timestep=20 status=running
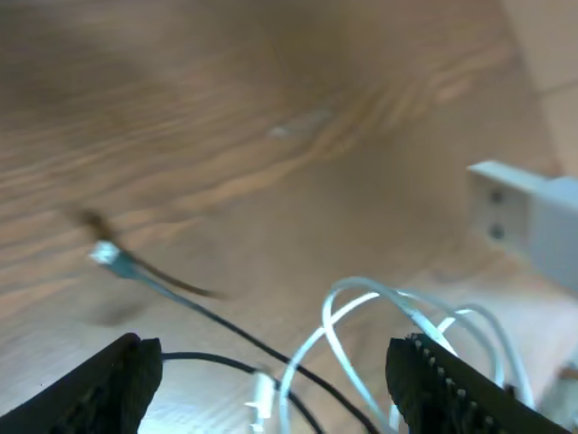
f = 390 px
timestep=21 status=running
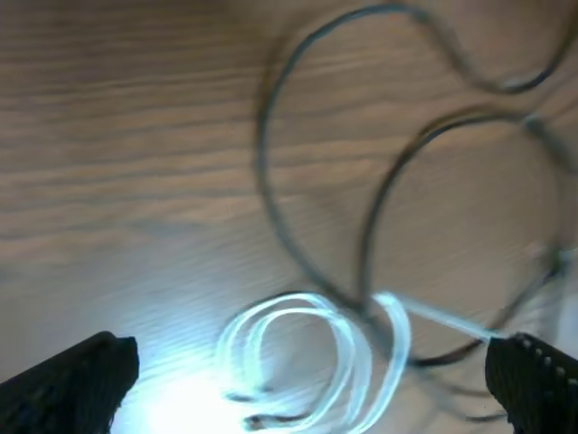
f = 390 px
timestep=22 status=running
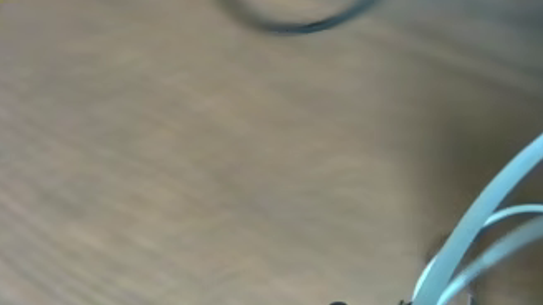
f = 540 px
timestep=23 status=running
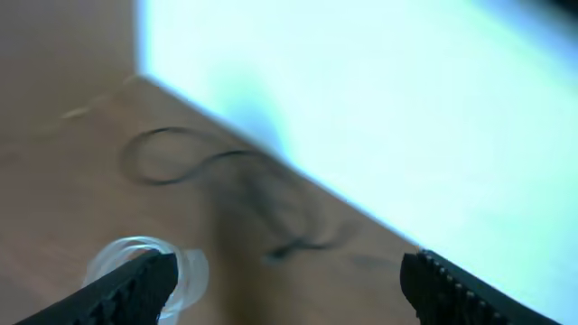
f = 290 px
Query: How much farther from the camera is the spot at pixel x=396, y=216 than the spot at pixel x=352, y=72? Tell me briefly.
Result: By about 14.8 centimetres.
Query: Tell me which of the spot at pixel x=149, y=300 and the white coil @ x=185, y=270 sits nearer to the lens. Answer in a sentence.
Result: The spot at pixel x=149, y=300 is closest.
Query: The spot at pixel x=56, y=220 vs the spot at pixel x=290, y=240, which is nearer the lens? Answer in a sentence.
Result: The spot at pixel x=56, y=220 is closest.
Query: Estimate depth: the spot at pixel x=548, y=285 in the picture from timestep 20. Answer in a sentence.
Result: It's 62.4 centimetres away.
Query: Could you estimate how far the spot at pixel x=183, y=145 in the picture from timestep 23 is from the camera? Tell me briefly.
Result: About 49.7 centimetres.
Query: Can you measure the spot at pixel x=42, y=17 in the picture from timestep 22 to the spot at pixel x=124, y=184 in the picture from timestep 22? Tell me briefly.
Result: Straight line: 11.8 centimetres.
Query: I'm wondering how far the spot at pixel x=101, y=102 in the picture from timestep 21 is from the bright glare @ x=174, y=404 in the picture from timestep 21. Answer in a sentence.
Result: That's roughly 18.5 centimetres.
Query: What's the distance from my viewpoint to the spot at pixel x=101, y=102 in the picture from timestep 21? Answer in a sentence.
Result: It's 22.7 centimetres away.
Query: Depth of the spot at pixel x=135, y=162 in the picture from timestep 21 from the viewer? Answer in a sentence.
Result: That's 23.4 centimetres.
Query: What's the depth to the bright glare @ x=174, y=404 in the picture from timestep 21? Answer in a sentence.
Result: It's about 24.8 centimetres away.
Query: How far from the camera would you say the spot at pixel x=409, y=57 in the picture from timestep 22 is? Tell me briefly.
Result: Depth: 25.8 centimetres.
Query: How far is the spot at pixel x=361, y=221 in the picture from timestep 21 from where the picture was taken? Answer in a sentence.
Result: The camera is 28.3 centimetres from the spot at pixel x=361, y=221 in the picture from timestep 21.
